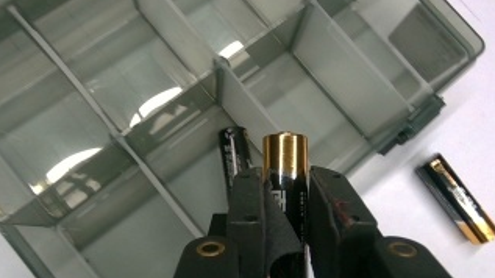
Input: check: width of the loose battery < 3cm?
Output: Yes
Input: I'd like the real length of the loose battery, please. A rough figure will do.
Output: A ruler laid along the loose battery would read about 5cm.
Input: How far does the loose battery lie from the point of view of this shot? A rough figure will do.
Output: The distance from the camera to the loose battery is 16cm.
